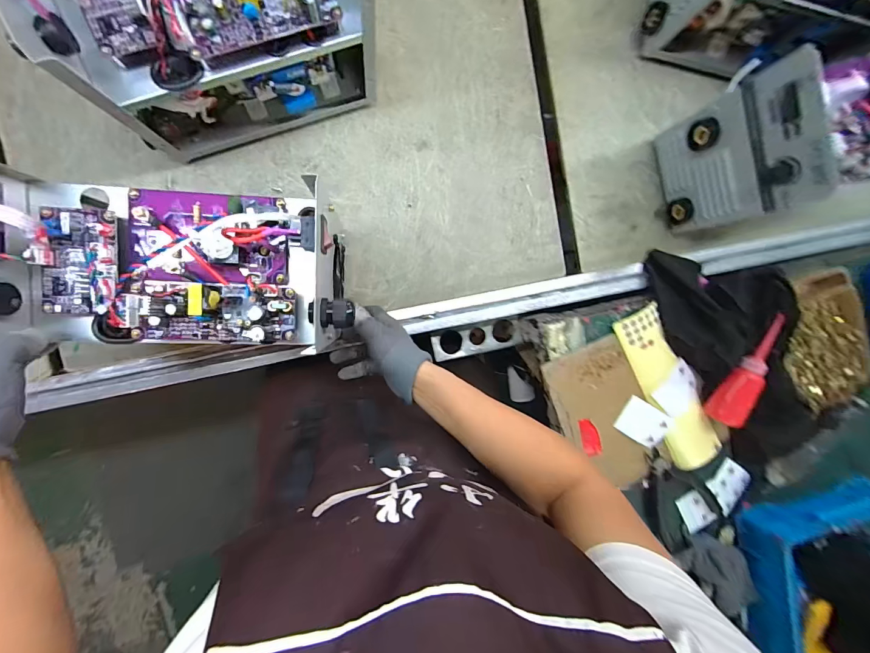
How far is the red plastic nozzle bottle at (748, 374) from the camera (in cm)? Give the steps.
Opposite edges: (786, 318), (707, 416)
Real span: about 18.7 cm
Span in pixels = sqrt((786 - 707)^2 + (416 - 318)^2) = 126 px
Focal length: about 370 px
Depth = focal length * real span / span in pixels = 370 * 18.7 / 126 = 54.9 cm
